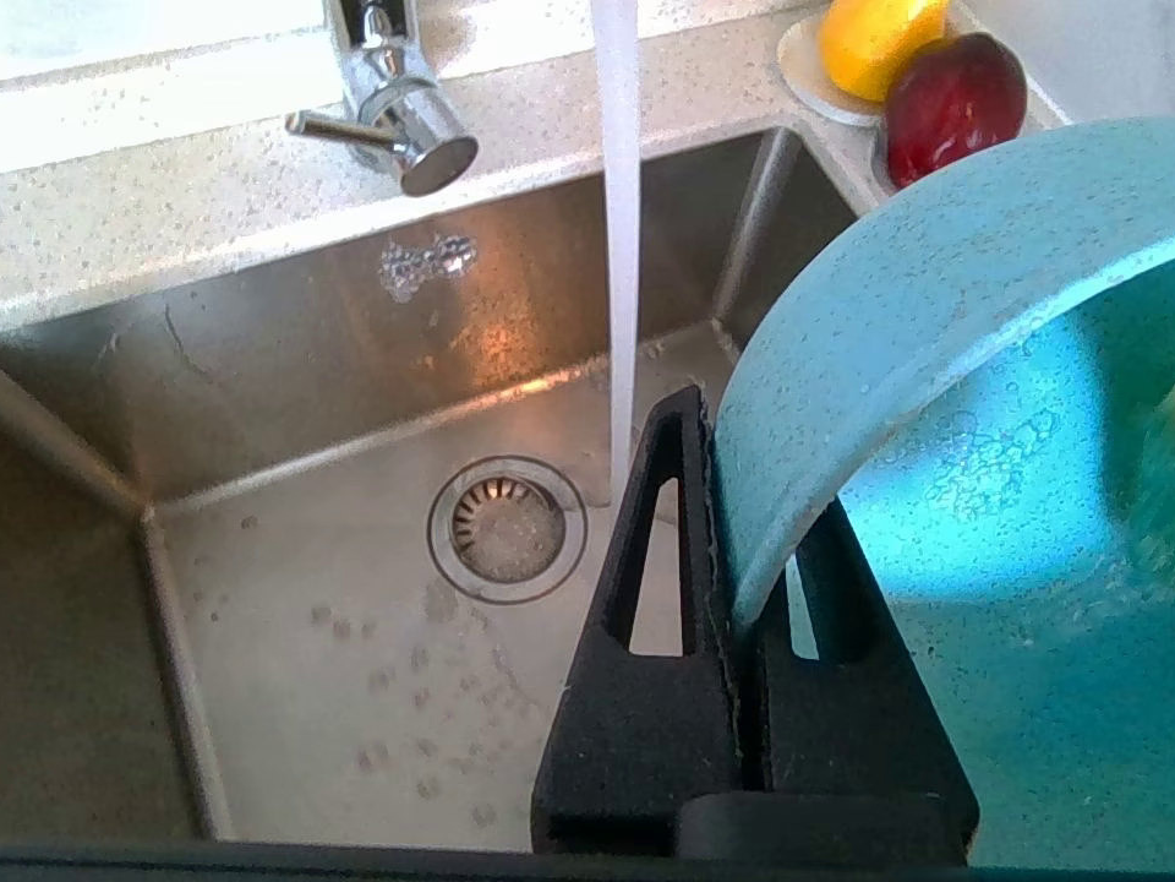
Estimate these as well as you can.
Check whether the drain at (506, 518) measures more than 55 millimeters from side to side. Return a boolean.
True
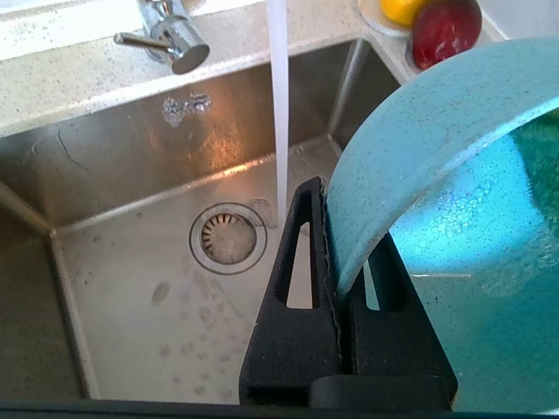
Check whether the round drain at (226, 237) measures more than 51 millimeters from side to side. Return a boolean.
True
